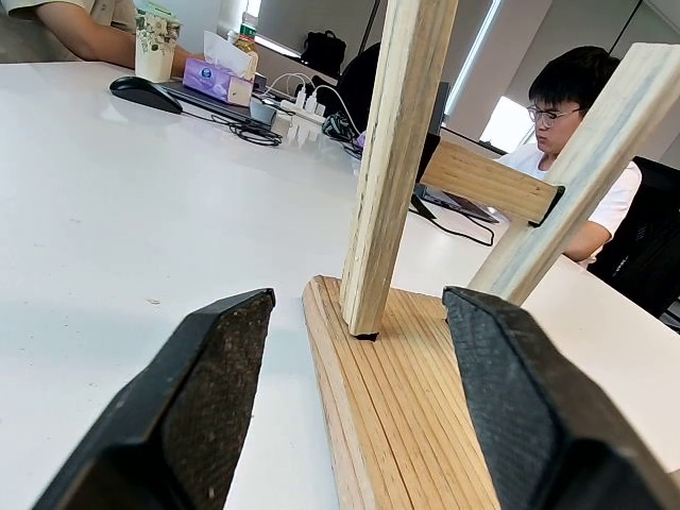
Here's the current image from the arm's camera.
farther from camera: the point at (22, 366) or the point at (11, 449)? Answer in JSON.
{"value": "point at (22, 366)"}
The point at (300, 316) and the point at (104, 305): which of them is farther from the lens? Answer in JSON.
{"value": "point at (300, 316)"}
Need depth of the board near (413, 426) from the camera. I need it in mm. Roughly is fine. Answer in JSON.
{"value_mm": 155}
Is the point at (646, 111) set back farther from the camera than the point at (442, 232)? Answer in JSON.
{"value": false}
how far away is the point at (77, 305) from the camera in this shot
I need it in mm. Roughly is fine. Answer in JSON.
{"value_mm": 172}
